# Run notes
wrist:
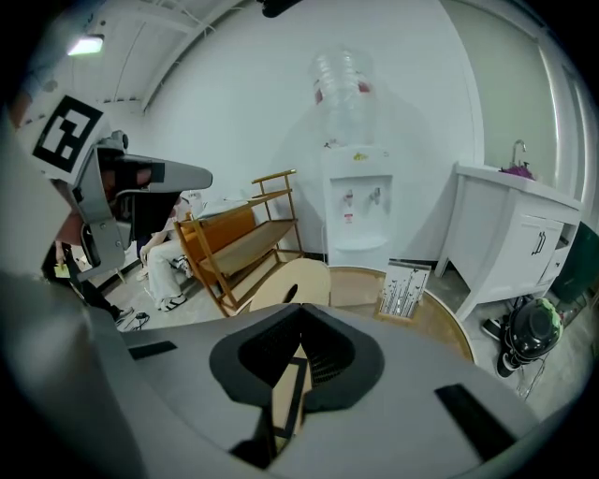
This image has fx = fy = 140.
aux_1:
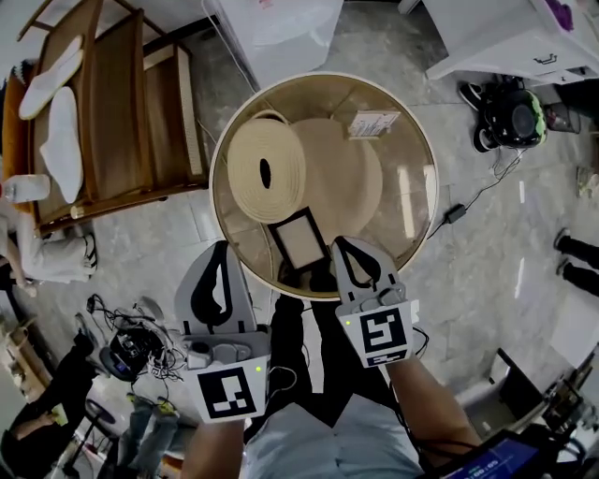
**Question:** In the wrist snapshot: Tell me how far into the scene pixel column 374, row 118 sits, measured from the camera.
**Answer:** ~16.8 in

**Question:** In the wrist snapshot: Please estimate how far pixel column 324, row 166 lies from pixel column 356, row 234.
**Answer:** ~12.5 in

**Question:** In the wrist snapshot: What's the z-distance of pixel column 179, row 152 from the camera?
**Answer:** ~53.5 in

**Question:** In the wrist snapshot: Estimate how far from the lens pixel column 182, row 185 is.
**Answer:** ~4.2 in

